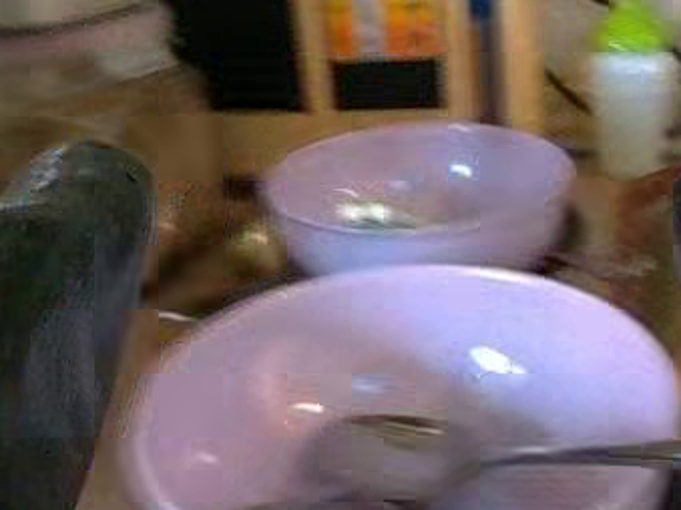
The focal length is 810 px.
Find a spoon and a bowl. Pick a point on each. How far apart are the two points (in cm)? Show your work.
Spoon: at (380, 460), depth ≈ 24.8 cm
Bowl: at (479, 189), depth ≈ 41.9 cm
Difference across the image ≈ 9.4 cm
Depth difference = 41.9 - 24.8 = 17.1 cm
Distance = √(difference across the image² + depth difference²) = √(9.4² + 17.1²) = 19.5 cm
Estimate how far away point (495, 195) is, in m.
0.410
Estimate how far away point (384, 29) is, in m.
0.470
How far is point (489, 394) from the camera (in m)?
0.263
